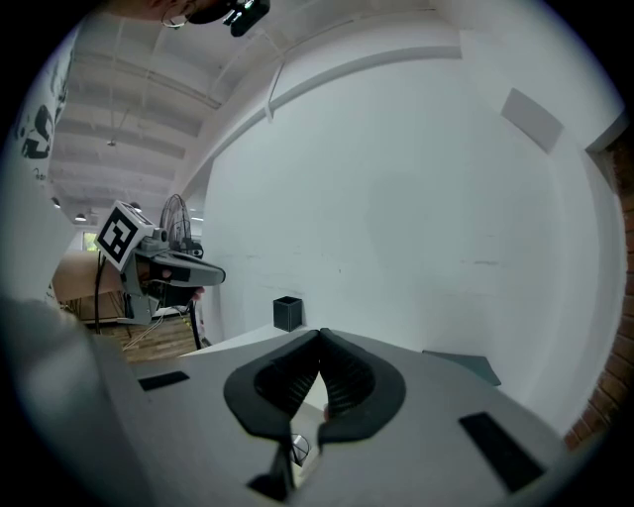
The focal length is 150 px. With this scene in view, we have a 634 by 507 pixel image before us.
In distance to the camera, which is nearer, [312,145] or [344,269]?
[344,269]

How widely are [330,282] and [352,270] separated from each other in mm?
103

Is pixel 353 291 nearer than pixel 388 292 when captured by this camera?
No

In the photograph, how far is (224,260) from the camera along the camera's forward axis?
1.069 metres

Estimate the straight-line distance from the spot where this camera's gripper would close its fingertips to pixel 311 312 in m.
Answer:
0.561

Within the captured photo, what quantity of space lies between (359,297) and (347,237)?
22.8 centimetres

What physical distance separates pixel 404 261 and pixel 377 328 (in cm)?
25.1

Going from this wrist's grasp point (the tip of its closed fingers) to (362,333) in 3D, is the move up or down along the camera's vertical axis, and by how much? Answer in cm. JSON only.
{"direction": "down", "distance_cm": 24.4}

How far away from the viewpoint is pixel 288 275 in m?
0.700

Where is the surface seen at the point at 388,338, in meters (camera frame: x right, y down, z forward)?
(0.247, 0.297, 0.457)

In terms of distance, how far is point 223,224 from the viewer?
3.619ft

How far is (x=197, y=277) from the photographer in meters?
0.176

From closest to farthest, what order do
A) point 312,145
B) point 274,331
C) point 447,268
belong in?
1. point 447,268
2. point 274,331
3. point 312,145

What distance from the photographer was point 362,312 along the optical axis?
0.513 meters

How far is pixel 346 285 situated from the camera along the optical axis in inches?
21.63

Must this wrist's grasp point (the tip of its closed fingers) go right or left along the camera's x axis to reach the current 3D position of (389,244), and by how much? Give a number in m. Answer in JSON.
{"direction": "right", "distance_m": 0.246}

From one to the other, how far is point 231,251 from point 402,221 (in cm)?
107.9

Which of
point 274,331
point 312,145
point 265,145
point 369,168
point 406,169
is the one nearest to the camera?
point 406,169

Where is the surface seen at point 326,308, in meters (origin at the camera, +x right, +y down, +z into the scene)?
(0.032, 0.225, 0.591)

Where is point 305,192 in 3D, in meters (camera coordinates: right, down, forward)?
(-0.060, -0.283, 0.662)

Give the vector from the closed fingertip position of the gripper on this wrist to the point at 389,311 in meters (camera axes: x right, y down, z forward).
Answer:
(0.249, 0.143, 0.356)

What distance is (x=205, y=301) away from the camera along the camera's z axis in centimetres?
133.8

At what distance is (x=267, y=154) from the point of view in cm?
83.2

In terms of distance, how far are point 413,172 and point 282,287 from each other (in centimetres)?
73.5

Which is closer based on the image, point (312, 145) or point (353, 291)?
point (353, 291)

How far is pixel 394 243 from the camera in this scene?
0.465 m

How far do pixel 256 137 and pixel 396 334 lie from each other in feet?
4.872
